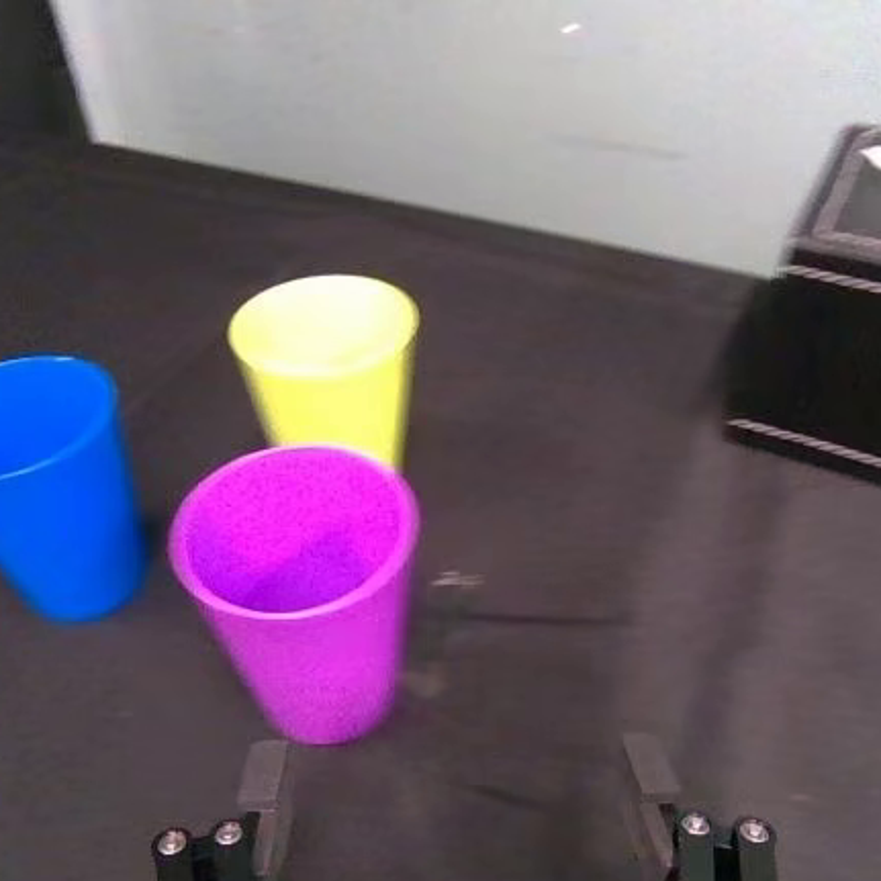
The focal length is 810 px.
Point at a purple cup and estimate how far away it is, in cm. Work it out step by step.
Location: (293, 542)
Endpoints: (270, 719), (304, 446)
Apparent size = √((304 - 270)² + (719 - 446)²) = 275 px
True size ≈ 8.5 cm
Distance from the camera = focal length × true size / apparent size = 810 × 8.5 / 275 = 25.0 cm
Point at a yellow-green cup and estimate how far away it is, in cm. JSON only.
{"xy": [319, 342], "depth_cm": 31.8}
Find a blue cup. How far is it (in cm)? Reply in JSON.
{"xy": [15, 444], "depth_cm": 29.0}
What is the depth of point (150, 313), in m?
0.450
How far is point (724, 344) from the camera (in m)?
0.408
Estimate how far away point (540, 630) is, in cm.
28.8
